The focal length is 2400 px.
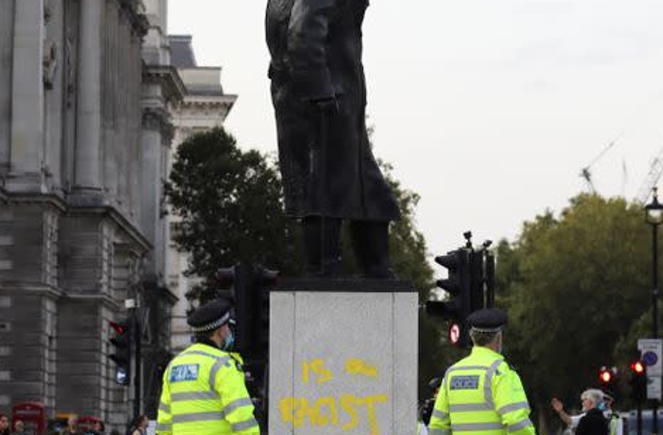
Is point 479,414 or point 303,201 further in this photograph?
point 303,201

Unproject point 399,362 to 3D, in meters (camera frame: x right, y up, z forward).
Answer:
(0.59, -1.25, 20.72)

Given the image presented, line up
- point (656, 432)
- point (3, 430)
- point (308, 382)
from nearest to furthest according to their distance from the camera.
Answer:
point (308, 382), point (3, 430), point (656, 432)

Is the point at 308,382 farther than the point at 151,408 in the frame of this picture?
No

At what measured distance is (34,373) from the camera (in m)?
79.9

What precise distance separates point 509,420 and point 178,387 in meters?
2.40

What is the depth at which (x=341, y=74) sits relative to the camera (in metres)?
21.2

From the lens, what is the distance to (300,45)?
67.8 feet

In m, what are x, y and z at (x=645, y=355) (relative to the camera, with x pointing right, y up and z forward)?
(7.56, -3.32, 57.69)

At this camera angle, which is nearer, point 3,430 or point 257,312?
point 257,312

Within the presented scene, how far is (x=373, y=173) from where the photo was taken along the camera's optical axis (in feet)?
70.1

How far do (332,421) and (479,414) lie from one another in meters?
4.33

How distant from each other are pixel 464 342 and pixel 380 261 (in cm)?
592

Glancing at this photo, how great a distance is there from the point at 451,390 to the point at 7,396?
6369 centimetres

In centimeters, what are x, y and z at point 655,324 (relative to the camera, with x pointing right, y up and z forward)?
(966, -319, 7145)

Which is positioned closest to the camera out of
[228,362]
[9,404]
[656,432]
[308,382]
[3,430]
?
[228,362]

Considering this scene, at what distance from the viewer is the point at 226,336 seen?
15.5m

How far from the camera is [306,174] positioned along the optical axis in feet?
69.1

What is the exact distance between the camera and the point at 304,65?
20.7 meters

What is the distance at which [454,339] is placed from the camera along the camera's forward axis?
92.2ft

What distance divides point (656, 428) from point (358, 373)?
43.6 m

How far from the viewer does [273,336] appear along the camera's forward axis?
20.8m

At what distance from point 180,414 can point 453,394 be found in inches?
88.2
